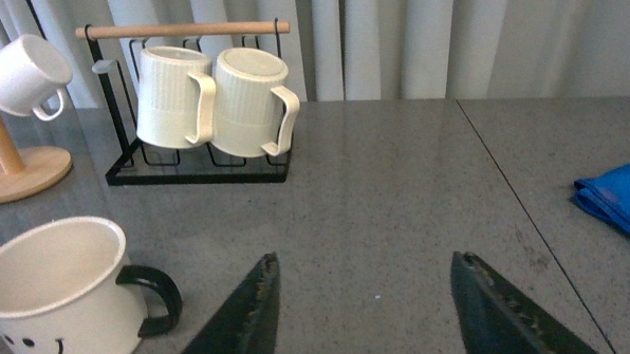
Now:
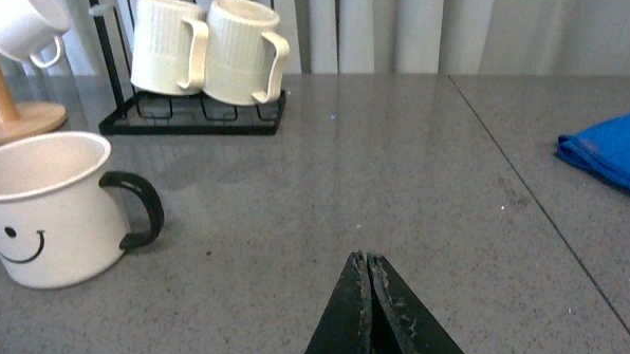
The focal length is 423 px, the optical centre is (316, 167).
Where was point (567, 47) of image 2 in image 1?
[576, 66]
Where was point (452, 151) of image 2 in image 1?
[467, 198]
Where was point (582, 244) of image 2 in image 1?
[607, 315]
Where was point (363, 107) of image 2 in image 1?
[372, 143]
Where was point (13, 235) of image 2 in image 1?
[31, 344]
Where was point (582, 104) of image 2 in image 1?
[595, 134]
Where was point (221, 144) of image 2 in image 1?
[231, 194]
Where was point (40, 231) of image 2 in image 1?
[59, 339]
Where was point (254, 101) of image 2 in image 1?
[264, 153]
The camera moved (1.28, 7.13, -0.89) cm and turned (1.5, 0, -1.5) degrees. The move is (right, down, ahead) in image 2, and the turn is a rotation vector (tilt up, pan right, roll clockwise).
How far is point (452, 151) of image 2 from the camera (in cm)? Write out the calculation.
Match in image 1: (467, 198)
Lens distortion: small
Without the rotation = (467, 198) rotated by (-1.5, 0, 1.5) degrees = (466, 213)
Disparity in y = 213 - 151 = 62 px
Pixels from centre = 213 - 167 = 46 px
Depth = (focal length * move down - pixels from centre * move ahead) / disparity = (423 * 7.13 - 46 * (-0.89)) / 62 = (3015.99 - (-40.94)) / 62 = 3056.93 / 62 = 49.3 cm
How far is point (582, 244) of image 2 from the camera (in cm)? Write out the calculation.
Match in image 1: (607, 315)
Lens distortion: small
Without the rotation = (607, 315) rotated by (-1.5, 0, 1.5) degrees = (606, 335)
Disparity in y = 335 - 244 = 91 px
Pixels from centre = 335 - 167 = 168 px
Depth = (focal length * move down - pixels from centre * move ahead) / disparity = (423 * 7.13 - 168 * (-0.89)) / 91 = (3015.99 - (-149.52)) / 91 = 3165.51 / 91 = 34.8 cm
